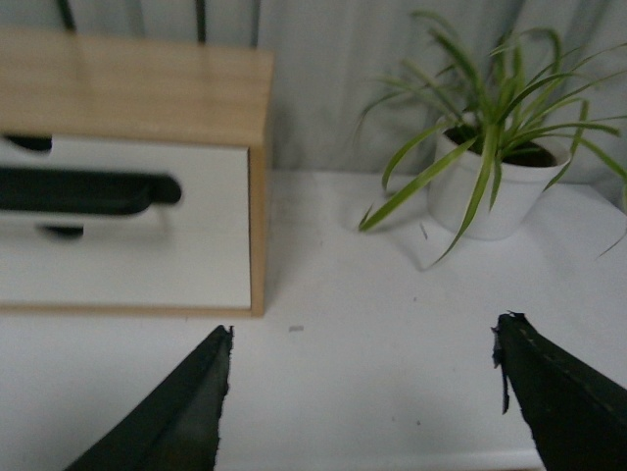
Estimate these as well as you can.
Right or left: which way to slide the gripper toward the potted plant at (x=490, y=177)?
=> Right
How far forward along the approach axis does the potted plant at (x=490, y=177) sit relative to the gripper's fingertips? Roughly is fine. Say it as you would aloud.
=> Fifteen inches
